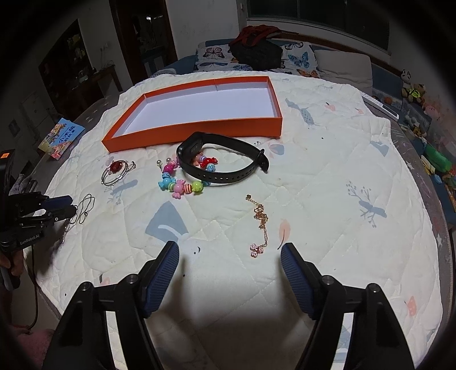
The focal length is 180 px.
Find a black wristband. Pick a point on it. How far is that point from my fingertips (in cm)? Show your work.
Where the fingertips would meet: pixel (230, 245), depth ≈ 12.9 cm
Black wristband: pixel (187, 150), depth ≈ 18.5 cm
Ahead = object depth - fingertip depth = 18.5 - 12.9 = 5.6 cm
Right of the fingertips ≈ -4.6 cm
Down from the fingertips ≈ -8.7 cm
Distance = √(ahead² + right² + down²) = √(5.6² + (-4.6)² + (-8.7)²) = 11.3 cm
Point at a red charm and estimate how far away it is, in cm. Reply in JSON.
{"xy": [116, 166], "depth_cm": 22.9}
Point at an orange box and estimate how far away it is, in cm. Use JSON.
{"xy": [235, 107], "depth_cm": 27.8}
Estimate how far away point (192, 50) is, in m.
1.444
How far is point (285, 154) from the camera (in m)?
0.202
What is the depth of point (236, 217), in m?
0.161
